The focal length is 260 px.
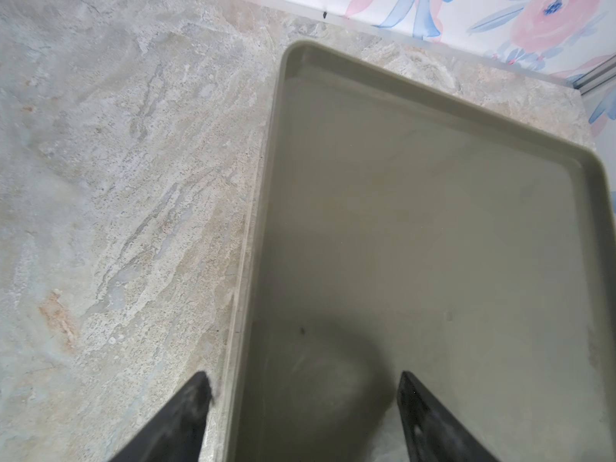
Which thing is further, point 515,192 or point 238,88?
point 238,88

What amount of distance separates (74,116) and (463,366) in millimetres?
383

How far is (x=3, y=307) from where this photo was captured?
0.219 metres

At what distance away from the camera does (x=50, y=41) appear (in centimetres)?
27.6

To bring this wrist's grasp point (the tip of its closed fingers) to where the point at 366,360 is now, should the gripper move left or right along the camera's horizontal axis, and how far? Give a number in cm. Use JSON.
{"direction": "right", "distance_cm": 2.3}

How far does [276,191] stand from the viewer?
106mm

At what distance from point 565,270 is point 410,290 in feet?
0.317

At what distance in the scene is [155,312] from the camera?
0.251 metres

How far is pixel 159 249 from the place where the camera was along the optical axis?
0.868ft

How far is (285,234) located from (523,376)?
12.1cm

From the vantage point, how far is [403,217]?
11.5 cm

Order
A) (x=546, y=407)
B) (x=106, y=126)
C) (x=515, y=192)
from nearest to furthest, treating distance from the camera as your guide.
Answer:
1. (x=546, y=407)
2. (x=515, y=192)
3. (x=106, y=126)

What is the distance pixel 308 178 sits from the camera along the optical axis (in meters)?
0.108

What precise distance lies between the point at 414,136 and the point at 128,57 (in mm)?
341

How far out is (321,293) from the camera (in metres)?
0.098

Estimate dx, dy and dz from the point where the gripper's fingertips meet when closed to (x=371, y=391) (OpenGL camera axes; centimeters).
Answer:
(2.4, -0.3, 0.0)

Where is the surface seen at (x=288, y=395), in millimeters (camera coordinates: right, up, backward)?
(-7, -52, -87)

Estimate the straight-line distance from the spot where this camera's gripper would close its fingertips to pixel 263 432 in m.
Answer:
0.021

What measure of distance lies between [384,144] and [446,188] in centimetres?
3.6

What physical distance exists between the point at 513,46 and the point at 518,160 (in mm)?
559

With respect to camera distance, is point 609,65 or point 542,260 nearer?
point 542,260

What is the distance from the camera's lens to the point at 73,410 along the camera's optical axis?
8.58 inches

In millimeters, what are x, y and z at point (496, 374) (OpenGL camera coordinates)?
(81, -57, -111)

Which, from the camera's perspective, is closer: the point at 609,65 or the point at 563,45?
the point at 563,45

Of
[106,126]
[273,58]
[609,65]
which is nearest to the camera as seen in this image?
[106,126]

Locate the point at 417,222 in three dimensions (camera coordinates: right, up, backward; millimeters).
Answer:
(49, 4, -116)

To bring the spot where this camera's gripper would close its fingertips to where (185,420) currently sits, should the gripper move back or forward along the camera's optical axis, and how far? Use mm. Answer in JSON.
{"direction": "back", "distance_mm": 21}
